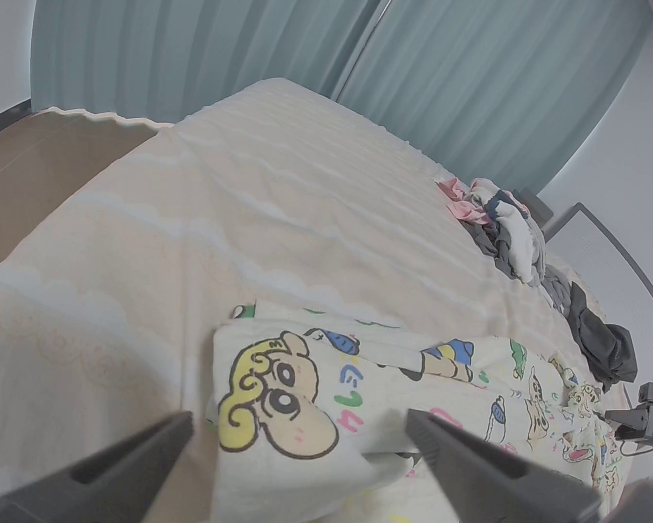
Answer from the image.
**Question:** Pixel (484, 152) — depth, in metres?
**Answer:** 1.410 m

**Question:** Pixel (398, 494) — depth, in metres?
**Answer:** 0.072 m

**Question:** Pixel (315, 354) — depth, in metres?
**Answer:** 0.099 m

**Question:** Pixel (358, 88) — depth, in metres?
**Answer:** 1.103 m

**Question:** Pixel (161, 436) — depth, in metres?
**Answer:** 0.055 m

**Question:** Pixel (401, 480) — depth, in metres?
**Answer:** 0.078 m

